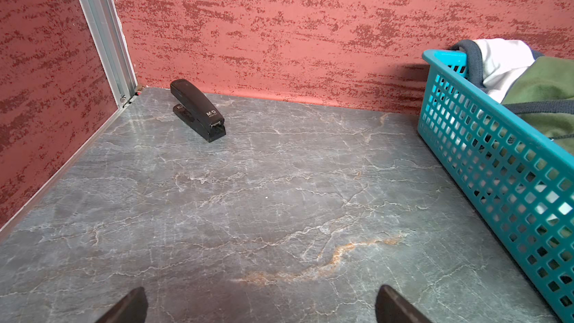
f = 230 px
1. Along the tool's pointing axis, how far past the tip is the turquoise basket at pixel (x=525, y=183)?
~112 millimetres
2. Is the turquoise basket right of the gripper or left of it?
right
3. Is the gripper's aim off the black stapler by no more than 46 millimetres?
no
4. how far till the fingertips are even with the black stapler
~257 millimetres
